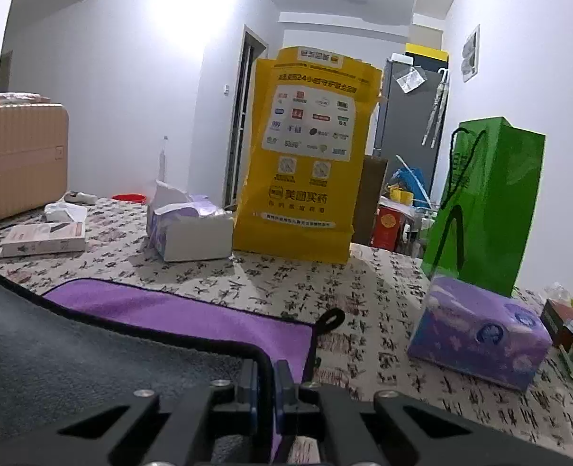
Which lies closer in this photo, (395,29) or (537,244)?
(537,244)

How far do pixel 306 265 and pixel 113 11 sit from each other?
3.46 m

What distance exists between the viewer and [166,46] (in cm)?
259.1

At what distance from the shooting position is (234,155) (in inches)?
151.49

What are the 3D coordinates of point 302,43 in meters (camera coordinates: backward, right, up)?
(-4.314, 0.243, 2.604)

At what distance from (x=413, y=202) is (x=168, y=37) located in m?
2.37

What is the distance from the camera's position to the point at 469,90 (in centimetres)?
189.1

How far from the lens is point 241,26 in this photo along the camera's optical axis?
3.11 meters

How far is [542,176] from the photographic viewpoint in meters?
0.90

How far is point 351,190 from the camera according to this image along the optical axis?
493 millimetres

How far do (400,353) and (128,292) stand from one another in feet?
0.92

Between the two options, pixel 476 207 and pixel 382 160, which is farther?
pixel 382 160

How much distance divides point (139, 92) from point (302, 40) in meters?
2.58

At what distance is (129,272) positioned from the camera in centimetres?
39.7

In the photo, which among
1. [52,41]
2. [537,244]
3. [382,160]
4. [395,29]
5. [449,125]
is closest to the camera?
[537,244]

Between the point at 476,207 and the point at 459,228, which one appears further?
the point at 459,228

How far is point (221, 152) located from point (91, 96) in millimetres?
1426

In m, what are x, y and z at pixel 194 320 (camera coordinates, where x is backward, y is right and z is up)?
(-0.307, -0.084, -0.079)

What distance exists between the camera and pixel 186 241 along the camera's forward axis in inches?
17.58

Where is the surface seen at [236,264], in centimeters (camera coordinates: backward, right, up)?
(-47.1, -6.8, -4.2)

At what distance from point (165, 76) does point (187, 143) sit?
652 millimetres

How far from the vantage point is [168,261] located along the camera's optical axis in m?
0.45

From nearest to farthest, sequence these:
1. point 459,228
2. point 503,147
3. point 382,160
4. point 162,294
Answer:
point 162,294
point 503,147
point 459,228
point 382,160
